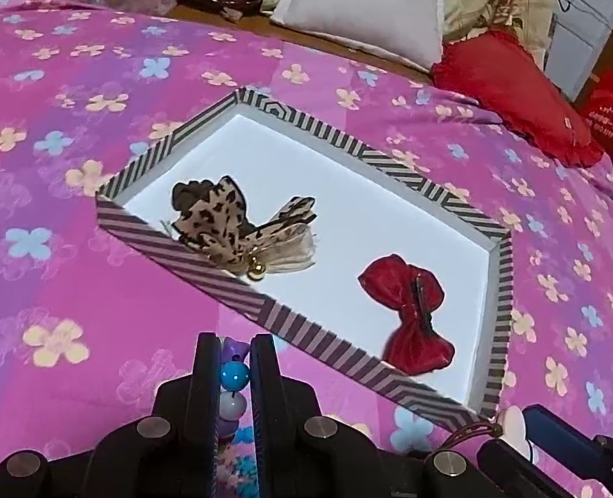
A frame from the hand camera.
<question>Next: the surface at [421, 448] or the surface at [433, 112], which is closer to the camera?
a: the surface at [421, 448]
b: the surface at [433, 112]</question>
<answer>a</answer>
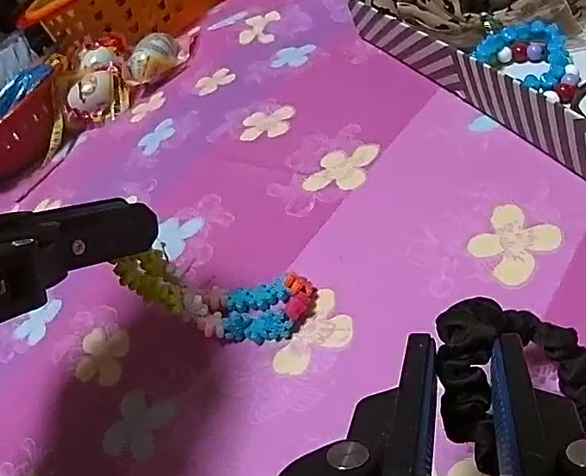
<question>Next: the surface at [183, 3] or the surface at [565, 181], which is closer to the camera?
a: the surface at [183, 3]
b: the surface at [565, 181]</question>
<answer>b</answer>
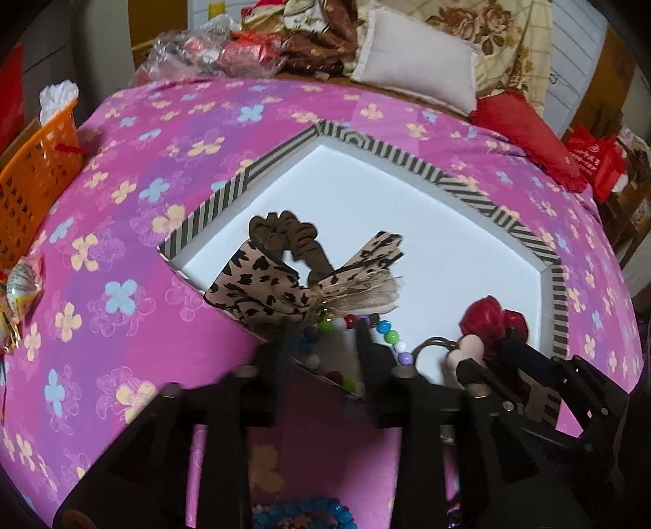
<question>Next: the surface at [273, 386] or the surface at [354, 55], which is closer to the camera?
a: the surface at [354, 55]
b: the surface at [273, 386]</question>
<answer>b</answer>
